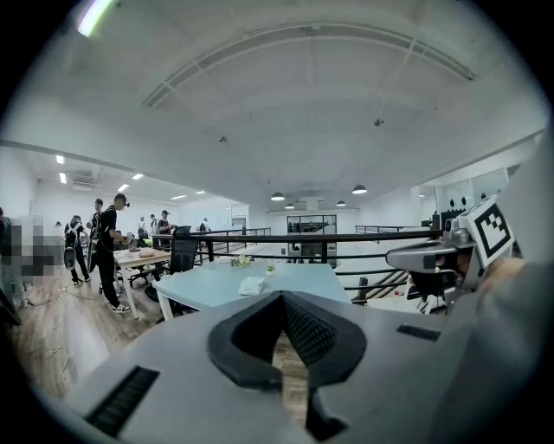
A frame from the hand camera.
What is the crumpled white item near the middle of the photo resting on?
The pale blue table

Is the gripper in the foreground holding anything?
No, the gripper isn't holding anything.

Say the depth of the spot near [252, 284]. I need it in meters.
0.69m from the camera.

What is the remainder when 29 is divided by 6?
5

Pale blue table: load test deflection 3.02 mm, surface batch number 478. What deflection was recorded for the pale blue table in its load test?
3.02 mm

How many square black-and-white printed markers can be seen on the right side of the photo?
There is one square black-and-white marker.

